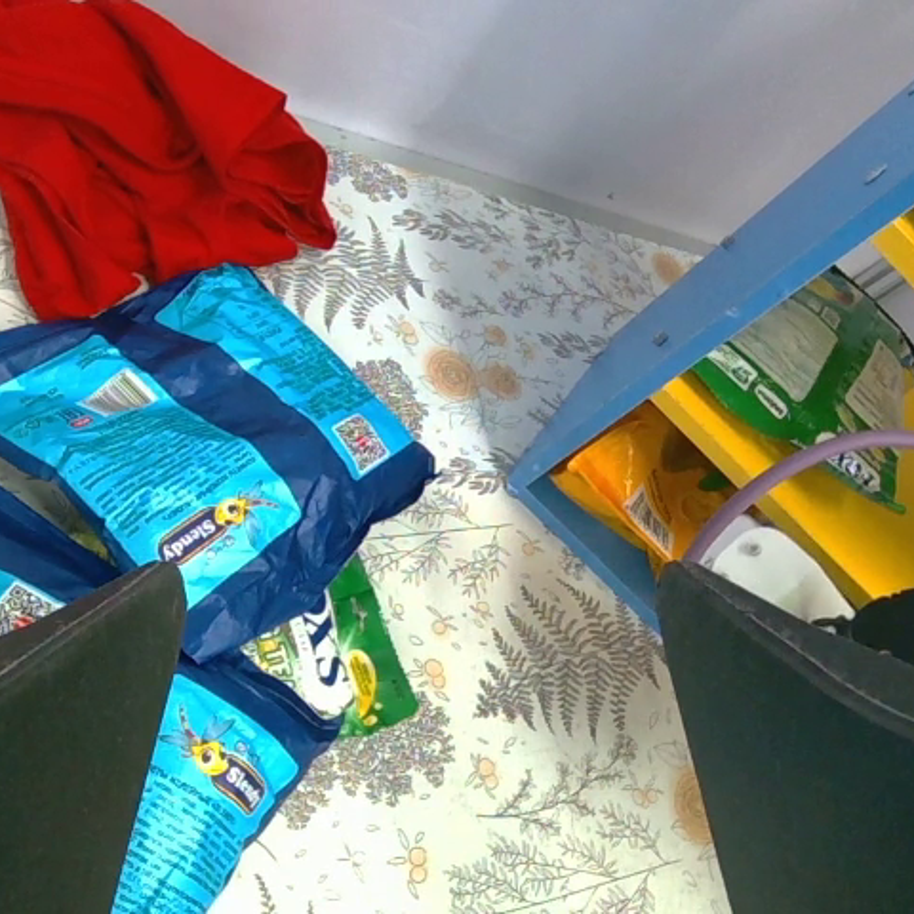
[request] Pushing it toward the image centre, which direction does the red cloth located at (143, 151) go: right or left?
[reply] right
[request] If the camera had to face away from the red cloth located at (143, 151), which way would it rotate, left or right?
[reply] right
